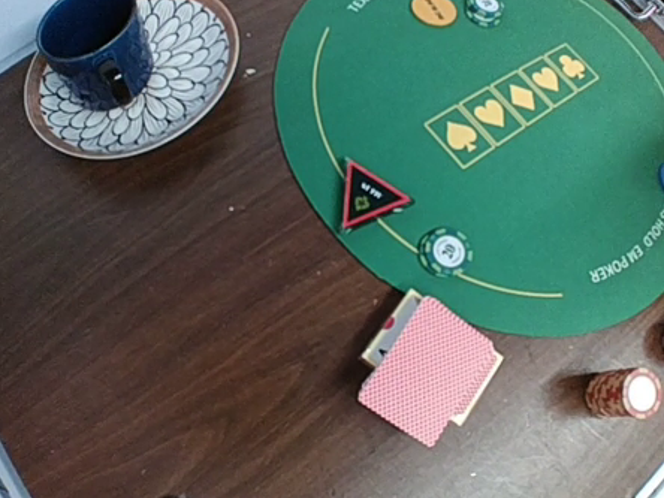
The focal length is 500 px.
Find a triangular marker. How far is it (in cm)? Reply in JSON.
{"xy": [370, 195], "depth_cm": 40.8}
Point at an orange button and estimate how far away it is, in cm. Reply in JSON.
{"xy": [432, 8], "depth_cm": 49.1}
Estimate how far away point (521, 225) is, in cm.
43.8
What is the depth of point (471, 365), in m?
0.36
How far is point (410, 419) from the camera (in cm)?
34.1
